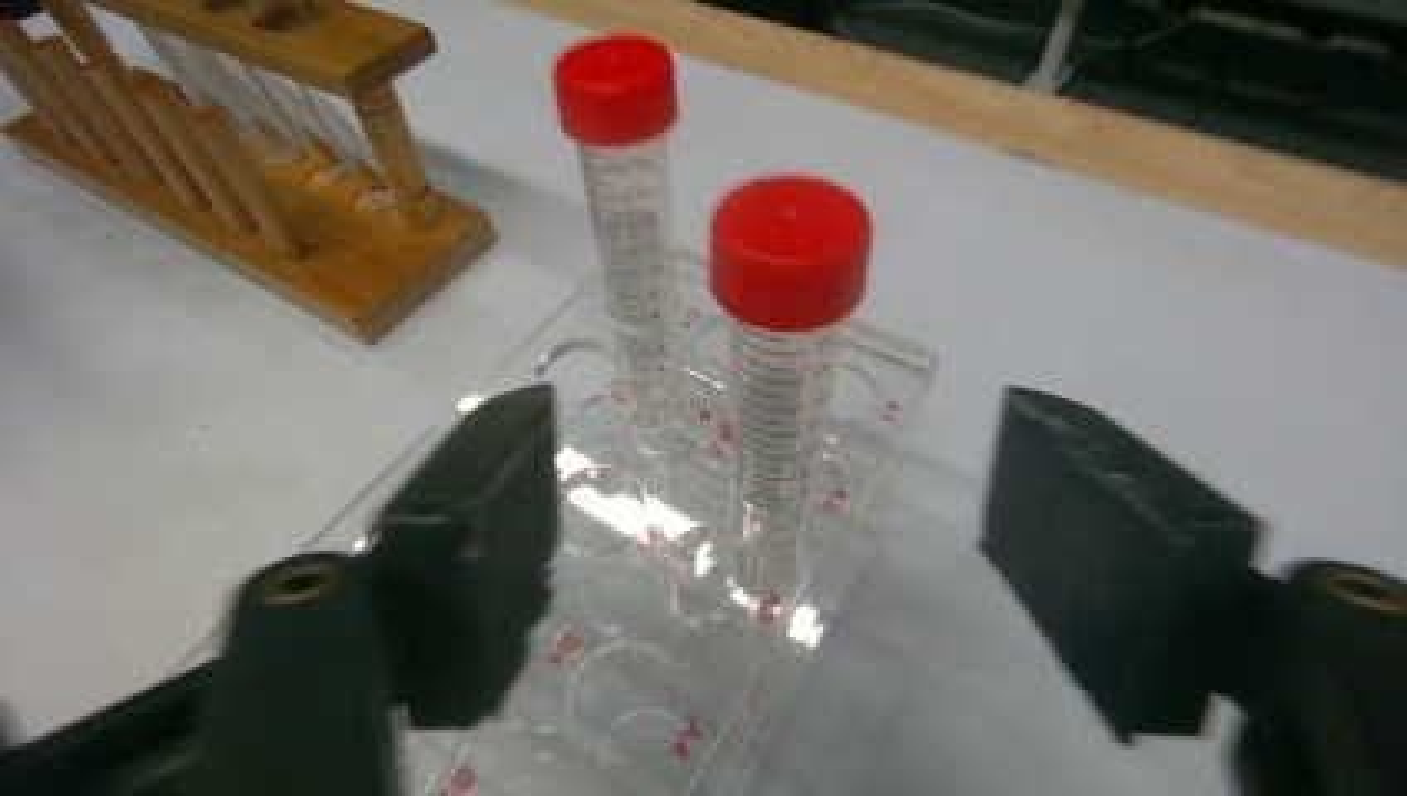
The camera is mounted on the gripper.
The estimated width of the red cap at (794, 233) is 0.02m.
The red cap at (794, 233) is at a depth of 0.09m.
